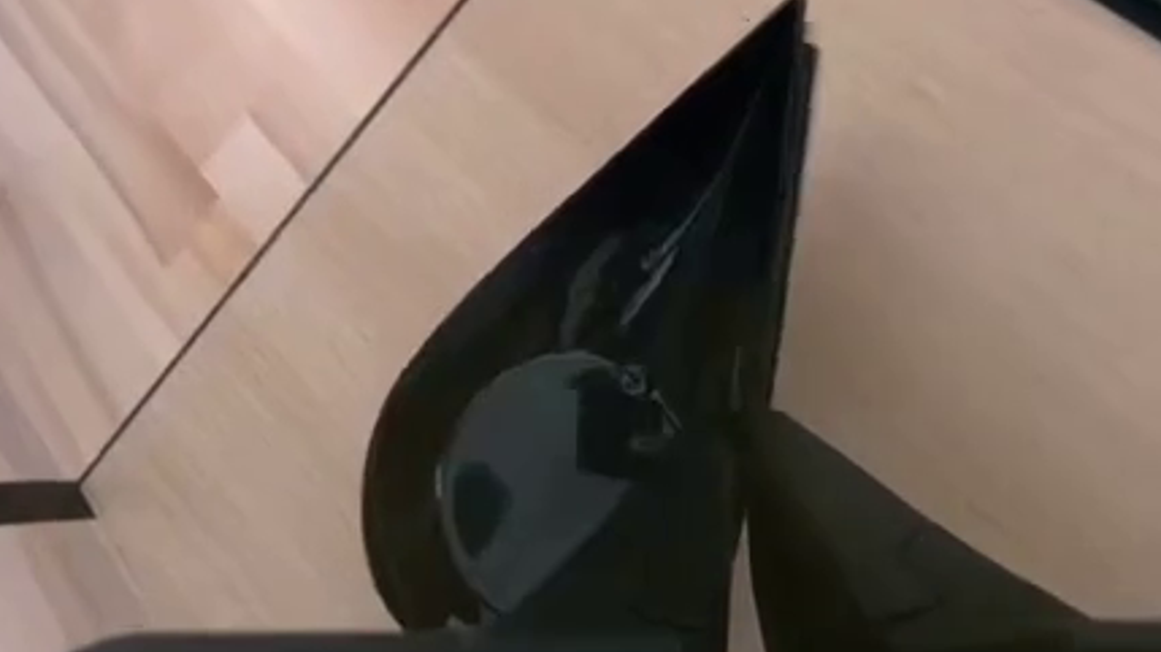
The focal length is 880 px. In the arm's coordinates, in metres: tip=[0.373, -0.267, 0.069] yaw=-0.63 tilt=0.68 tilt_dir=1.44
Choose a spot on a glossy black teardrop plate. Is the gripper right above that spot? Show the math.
Glossy black teardrop plate: pixel (583, 371)
Going straight down, the gripper lands at: (795, 459)
Offset right in the image: about -0.021 m
Offset up in the image: about 0.010 m
Image right, in the arm's axes = (cos(yaw), sin(yaw)) = (cos(-0.63), sin(-0.63)) = (0.808, -0.589)
Image up, in the arm's axes = (-sin(yaw), cos(yaw)) = (0.589, 0.808)
Move = offset right * image right + offset up * image up = -0.021 * (0.808, -0.589) + 0.010 * (0.589, 0.808) = (-0.011, 0.020) m
Goal = tip + move = (0.373, -0.267) + (-0.011, 0.020) = (0.362, -0.247) m
Length of the move = sqrt((-0.011)^2 + 0.020^2) = 0.023 m
Lined up (within 0.02 m)? 0.023 >= 0.02, so no
